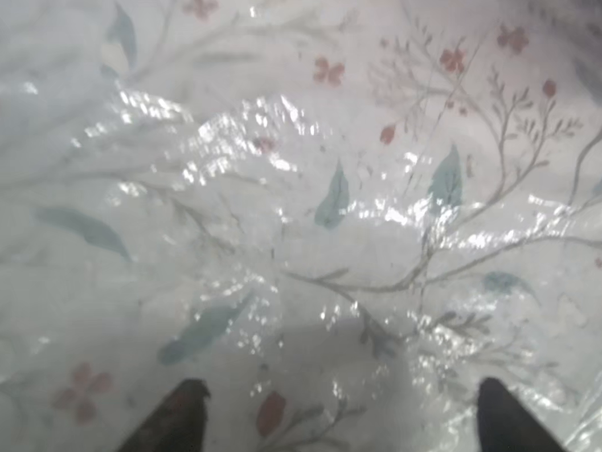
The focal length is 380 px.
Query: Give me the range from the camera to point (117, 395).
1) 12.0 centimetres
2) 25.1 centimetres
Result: 1)
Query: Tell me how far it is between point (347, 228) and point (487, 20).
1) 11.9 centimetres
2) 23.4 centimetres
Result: 1)
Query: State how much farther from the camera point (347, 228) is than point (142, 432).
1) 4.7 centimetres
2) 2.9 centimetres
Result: 1)
